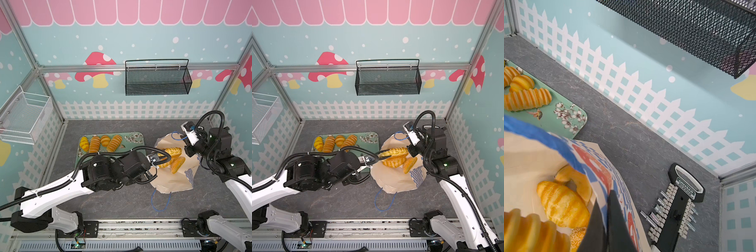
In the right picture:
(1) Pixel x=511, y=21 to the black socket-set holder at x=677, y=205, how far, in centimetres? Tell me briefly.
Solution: The real-world distance between pixel x=511, y=21 and the black socket-set holder at x=677, y=205 is approximately 105 cm.
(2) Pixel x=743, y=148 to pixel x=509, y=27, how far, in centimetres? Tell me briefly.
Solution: The real-world distance between pixel x=743, y=148 and pixel x=509, y=27 is approximately 116 cm.
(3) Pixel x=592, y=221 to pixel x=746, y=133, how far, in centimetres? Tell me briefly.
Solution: The real-world distance between pixel x=592, y=221 and pixel x=746, y=133 is approximately 60 cm.
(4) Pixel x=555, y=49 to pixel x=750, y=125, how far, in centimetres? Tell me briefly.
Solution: The real-world distance between pixel x=555, y=49 and pixel x=750, y=125 is approximately 82 cm.
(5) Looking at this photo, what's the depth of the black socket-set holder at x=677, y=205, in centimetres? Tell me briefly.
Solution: The distance between the lens and the black socket-set holder at x=677, y=205 is 47 cm.
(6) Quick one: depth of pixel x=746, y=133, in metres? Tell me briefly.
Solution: Pixel x=746, y=133 lies at roughly 0.52 m from the camera.
